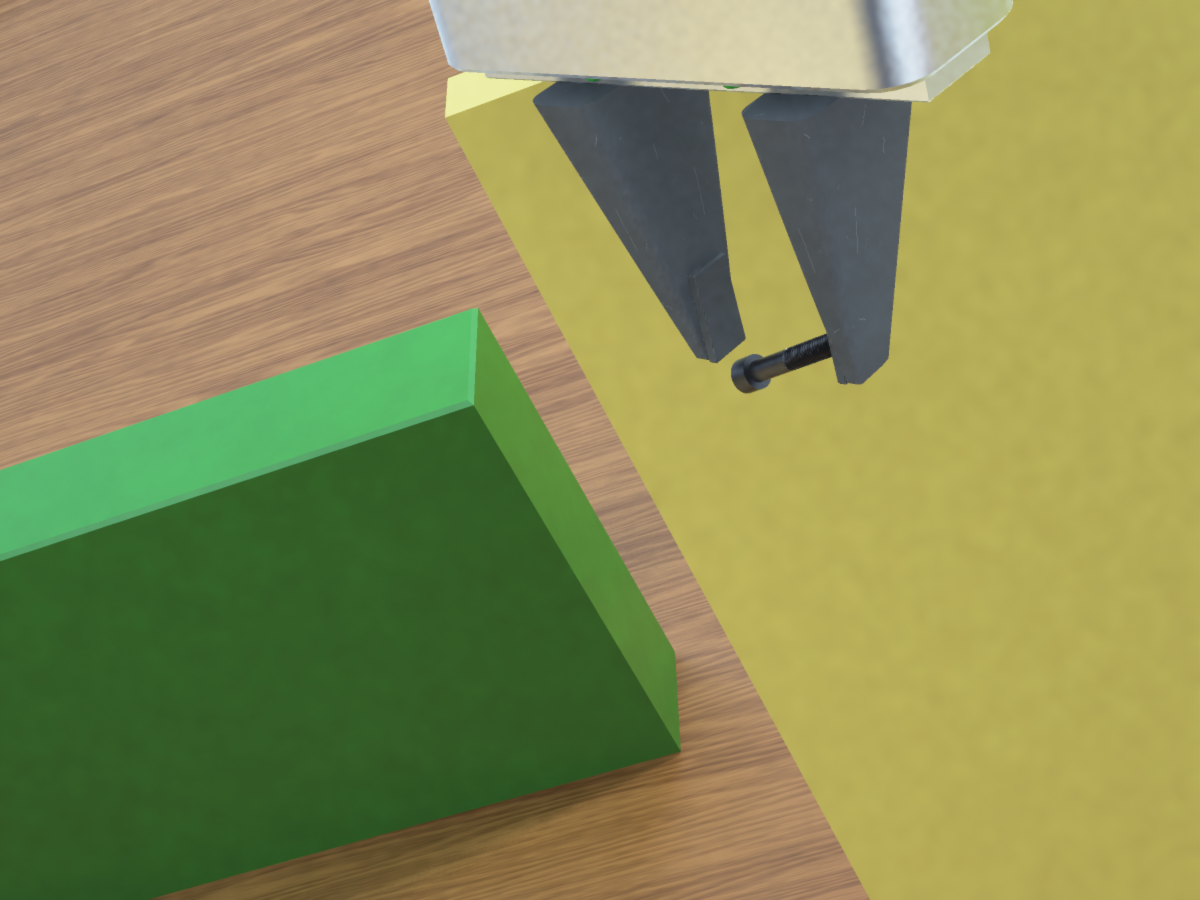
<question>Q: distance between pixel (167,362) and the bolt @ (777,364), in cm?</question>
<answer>I get 251.5 centimeters.</answer>
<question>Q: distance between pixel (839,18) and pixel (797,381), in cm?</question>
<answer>I get 28.6 centimeters.</answer>
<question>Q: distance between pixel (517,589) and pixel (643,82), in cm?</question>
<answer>I get 145.5 centimeters.</answer>
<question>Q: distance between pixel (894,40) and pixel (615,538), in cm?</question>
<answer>I get 190.9 centimeters.</answer>
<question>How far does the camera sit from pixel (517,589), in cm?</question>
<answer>That's 184.3 centimeters.</answer>
